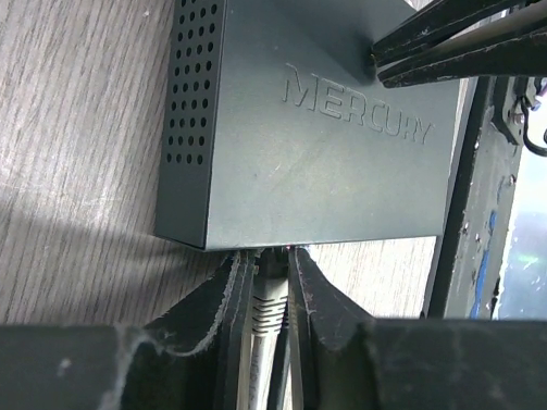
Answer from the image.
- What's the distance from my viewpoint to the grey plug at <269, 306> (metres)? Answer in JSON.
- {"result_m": 0.143}
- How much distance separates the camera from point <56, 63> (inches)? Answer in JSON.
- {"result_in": 4.1}
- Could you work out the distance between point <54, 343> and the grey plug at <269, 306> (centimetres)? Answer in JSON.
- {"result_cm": 11.4}
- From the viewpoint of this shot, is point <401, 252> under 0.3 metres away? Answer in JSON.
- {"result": true}
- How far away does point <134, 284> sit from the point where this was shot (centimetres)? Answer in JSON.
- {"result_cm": 12.6}
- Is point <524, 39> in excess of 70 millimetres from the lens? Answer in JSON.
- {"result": true}
